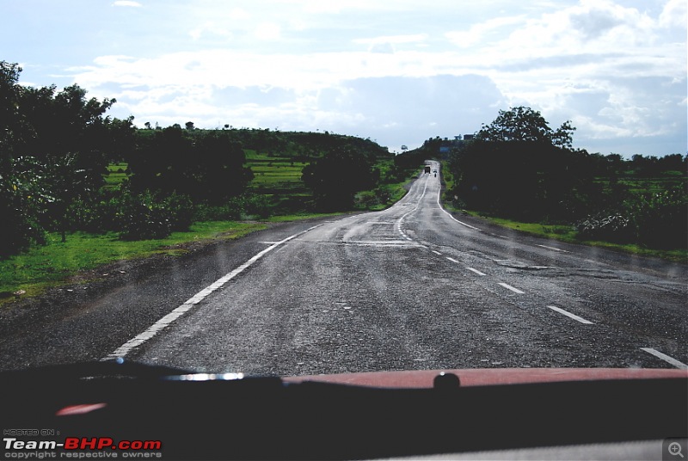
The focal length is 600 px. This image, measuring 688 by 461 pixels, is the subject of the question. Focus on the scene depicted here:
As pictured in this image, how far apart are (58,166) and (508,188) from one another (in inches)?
1630

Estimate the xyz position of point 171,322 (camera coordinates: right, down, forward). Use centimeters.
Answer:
(-211, 112, 730)

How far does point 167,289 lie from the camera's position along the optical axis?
10070 mm

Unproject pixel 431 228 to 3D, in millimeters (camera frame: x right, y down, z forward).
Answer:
(4696, -116, 32062)

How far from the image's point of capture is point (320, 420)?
217 cm

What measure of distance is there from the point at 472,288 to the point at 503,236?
17222mm

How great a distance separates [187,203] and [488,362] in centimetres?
2509

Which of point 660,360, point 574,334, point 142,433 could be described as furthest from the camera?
point 574,334

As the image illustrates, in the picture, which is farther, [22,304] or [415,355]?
[22,304]

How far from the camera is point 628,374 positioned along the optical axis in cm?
281

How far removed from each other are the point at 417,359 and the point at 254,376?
347 cm

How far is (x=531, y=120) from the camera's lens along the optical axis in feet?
170

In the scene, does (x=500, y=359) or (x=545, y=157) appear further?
(x=545, y=157)

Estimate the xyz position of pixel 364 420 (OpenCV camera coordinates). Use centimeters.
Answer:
(8, 70, 221)

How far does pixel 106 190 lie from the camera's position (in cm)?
3406

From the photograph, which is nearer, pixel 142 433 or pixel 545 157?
pixel 142 433

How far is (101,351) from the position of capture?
229 inches

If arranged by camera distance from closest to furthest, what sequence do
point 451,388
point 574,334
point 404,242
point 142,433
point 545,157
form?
point 142,433 → point 451,388 → point 574,334 → point 404,242 → point 545,157

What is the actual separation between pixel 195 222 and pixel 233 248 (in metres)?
16.9

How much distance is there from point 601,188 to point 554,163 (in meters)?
11.8

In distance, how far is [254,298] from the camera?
359 inches

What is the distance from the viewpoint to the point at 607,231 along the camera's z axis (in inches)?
992

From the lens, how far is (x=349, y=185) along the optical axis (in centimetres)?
7844
